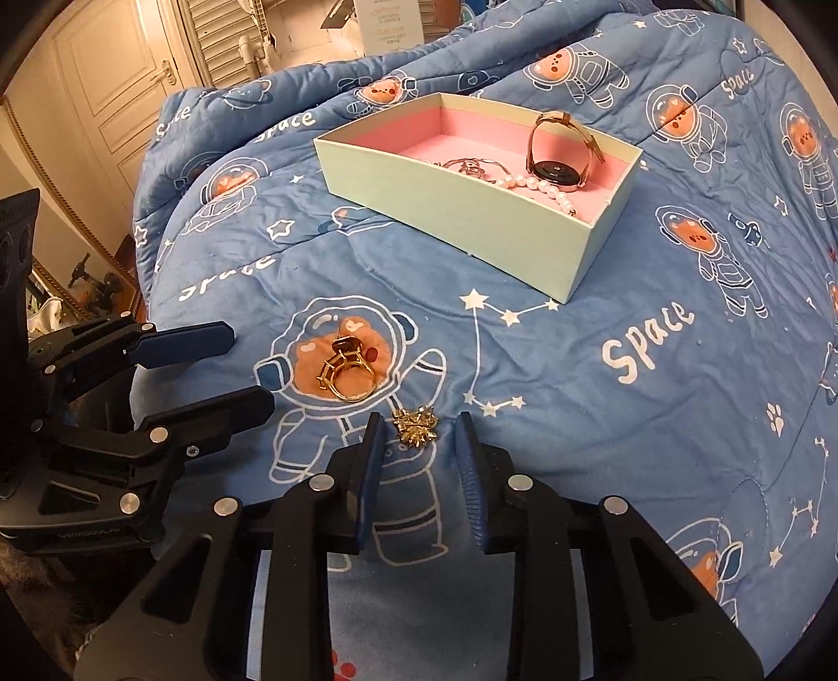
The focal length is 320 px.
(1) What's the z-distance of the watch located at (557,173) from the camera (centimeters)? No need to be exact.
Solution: 21 cm
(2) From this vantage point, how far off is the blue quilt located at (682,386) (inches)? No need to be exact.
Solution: 4 in
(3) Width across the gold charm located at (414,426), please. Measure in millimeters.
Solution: 15 mm
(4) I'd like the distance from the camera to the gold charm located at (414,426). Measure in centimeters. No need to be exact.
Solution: 12 cm
